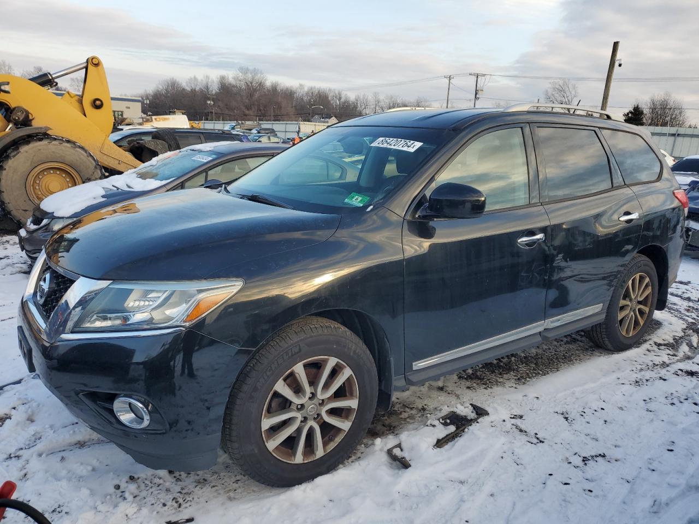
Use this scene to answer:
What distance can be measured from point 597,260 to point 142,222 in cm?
303

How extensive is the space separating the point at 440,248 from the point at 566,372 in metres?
1.85

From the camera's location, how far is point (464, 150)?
3.03 m

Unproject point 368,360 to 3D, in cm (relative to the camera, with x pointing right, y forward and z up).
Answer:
(10, 260, -50)

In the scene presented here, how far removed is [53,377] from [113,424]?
329mm

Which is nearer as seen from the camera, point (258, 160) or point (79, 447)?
point (79, 447)

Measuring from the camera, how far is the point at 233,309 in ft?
7.04

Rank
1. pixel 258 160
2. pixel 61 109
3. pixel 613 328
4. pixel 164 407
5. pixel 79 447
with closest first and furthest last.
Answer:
pixel 164 407 → pixel 79 447 → pixel 613 328 → pixel 258 160 → pixel 61 109

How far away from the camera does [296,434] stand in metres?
2.47

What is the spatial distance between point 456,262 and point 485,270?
0.24 meters

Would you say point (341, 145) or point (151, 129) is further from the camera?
point (151, 129)

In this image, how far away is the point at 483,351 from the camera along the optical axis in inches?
125

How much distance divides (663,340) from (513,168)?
8.47 feet

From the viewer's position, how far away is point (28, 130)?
26.3 ft

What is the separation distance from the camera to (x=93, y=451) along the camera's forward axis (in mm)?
2717

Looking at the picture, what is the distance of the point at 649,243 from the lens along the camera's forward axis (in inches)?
161

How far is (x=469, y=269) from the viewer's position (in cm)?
291

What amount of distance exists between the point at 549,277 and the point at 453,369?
929 millimetres

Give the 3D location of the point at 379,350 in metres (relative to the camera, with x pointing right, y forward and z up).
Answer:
(0.16, 2.72, -0.47)

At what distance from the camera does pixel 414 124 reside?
10.8 ft

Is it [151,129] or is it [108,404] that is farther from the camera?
[151,129]

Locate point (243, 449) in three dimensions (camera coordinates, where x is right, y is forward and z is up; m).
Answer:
(-0.48, 2.29, -0.84)

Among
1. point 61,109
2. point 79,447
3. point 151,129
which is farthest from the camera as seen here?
point 151,129
